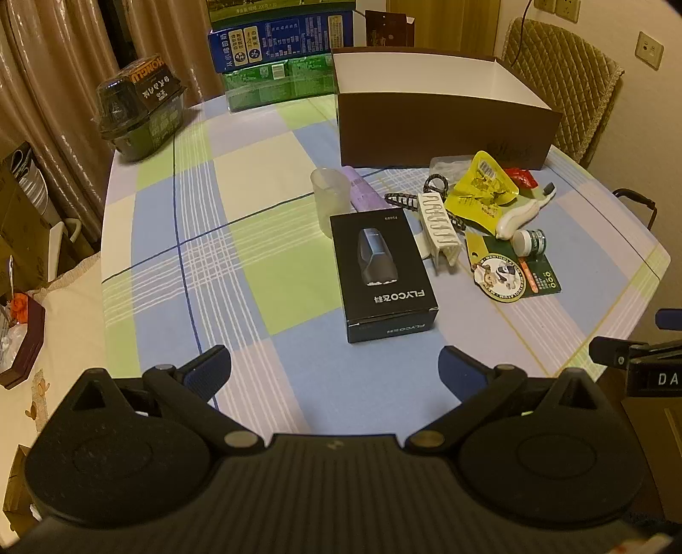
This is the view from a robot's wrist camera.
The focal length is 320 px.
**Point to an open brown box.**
(443, 124)

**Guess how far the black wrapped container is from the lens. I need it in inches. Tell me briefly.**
Around 17.1 inches.

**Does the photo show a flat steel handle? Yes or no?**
No.

